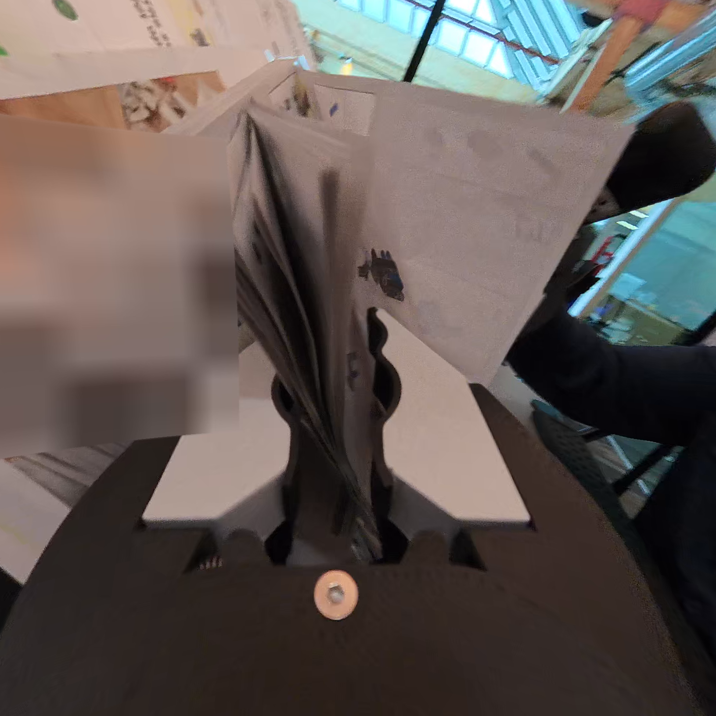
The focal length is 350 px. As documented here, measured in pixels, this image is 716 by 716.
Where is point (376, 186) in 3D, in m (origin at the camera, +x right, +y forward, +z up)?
(0.008, 0.158, 0.078)

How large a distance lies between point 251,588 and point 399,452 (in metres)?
0.037

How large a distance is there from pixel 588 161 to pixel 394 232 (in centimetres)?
7.4

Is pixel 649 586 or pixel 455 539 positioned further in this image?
pixel 649 586

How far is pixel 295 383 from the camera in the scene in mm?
105

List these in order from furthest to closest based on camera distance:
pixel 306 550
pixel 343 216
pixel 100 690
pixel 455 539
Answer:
pixel 306 550 > pixel 343 216 > pixel 455 539 > pixel 100 690

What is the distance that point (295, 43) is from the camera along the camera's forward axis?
0.326m

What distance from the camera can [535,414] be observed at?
71.9 centimetres

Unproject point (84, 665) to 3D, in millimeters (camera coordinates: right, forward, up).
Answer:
(-33, 42, -37)

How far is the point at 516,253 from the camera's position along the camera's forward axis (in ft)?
0.482

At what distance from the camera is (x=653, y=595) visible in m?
0.420

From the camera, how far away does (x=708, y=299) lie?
9.447 feet

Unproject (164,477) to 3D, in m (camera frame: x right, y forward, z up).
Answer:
(-0.038, 0.067, -0.023)

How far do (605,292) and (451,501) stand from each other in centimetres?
466.3

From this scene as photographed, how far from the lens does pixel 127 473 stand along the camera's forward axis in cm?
6.8

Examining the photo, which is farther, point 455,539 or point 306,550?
point 306,550

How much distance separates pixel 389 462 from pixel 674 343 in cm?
401.1

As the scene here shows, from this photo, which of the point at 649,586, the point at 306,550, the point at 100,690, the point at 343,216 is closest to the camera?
the point at 100,690

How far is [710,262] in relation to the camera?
118.18 inches

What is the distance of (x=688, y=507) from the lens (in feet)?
1.508

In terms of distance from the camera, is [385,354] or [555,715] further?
[385,354]

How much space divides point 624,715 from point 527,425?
0.712 meters
